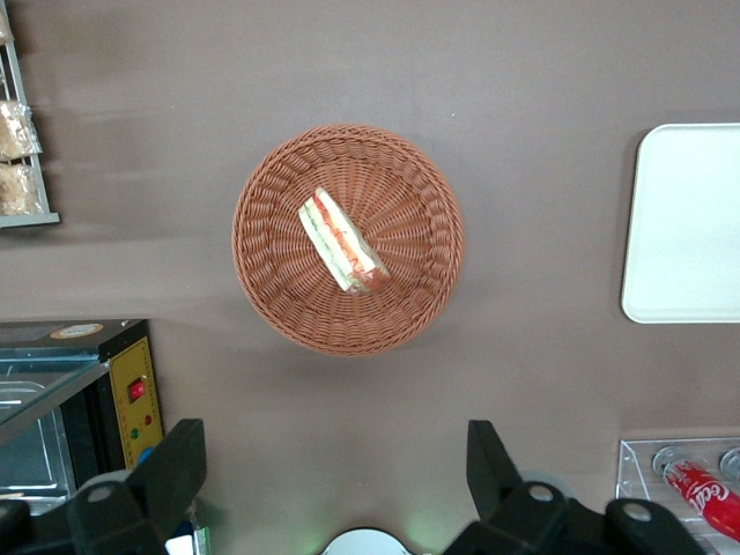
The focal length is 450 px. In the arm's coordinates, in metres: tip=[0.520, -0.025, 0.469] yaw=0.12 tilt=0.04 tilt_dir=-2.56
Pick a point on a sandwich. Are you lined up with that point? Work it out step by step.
Sandwich: at (342, 241)
Going straight down, the gripper lands at: (371, 274)
Offset right in the image ~ -0.034 m
Offset up in the image ~ 0.034 m
Image right, in the arm's axes = (cos(yaw), sin(yaw)) = (cos(0.12), sin(0.12)) = (0.993, 0.120)
Image up, in the arm's axes = (-sin(yaw), cos(yaw)) = (-0.120, 0.993)
Move = offset right * image right + offset up * image up = -0.034 * (0.993, 0.120) + 0.034 * (-0.120, 0.993) = (-0.038, 0.030) m
Target = tip + move = (0.520, -0.025) + (-0.038, 0.030) = (0.482, 0.005) m
Length of the move = sqrt((-0.038)**2 + 0.030**2) = 0.048 m
Lined up (within 0.02 m)? 0.048 >= 0.02, so no
